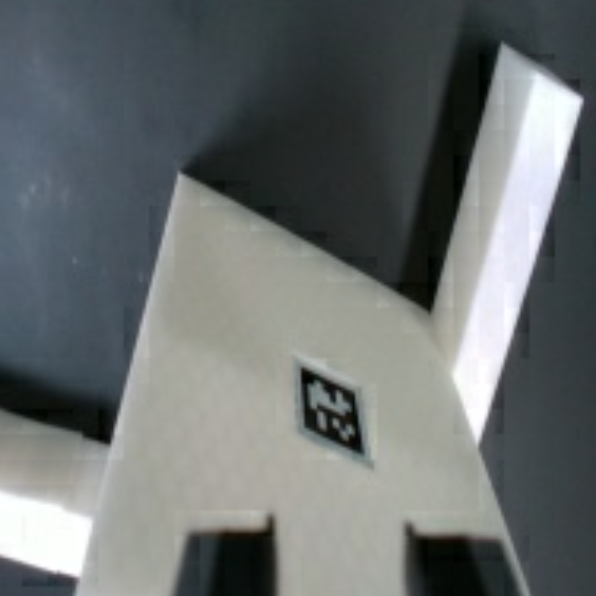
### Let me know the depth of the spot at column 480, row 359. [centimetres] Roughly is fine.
Approximately 21 centimetres.

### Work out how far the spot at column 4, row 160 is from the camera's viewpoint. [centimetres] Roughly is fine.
Approximately 21 centimetres.

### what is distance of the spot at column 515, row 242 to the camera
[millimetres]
Approximately 195 millimetres.

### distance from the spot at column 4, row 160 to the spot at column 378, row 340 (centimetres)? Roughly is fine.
Approximately 16 centimetres.

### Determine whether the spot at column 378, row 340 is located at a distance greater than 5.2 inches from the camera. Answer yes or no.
Yes.

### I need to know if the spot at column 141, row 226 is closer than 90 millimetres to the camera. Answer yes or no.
No.

